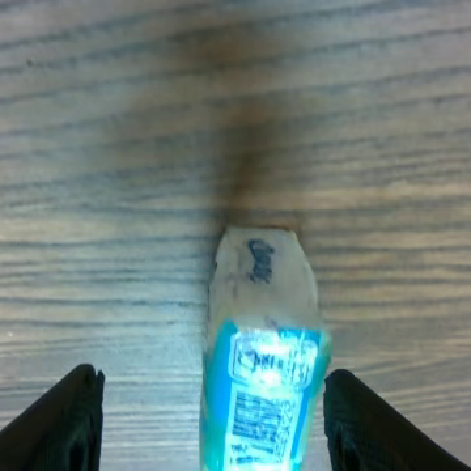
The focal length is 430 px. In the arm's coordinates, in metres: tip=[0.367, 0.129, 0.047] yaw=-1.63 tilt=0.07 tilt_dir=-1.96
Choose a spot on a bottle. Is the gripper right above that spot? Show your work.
Bottle: pixel (268, 339)
Where the gripper would land: (224, 389)
Offset right in the image ≈ 0.009 m
Offset up in the image ≈ 0.017 m
Image right, in the arm's axes = (cos(yaw), sin(yaw)) = (cos(-1.63), sin(-1.63)) = (-0.059, -0.998)
Image up, in the arm's axes = (-sin(yaw), cos(yaw)) = (0.998, -0.059)
Move = offset right × image right + offset up × image up = 0.009 × (-0.059, -0.998) + 0.017 × (0.998, -0.059) = (0.016, -0.010) m
Target = tip + move = (0.367, 0.129) + (0.016, -0.010) = (0.383, 0.119) m
Length of the move = √(0.016² + (-0.010)²) = 0.019 m
Lined up (within 0.02 m)? 0.019 < 0.02, so yes
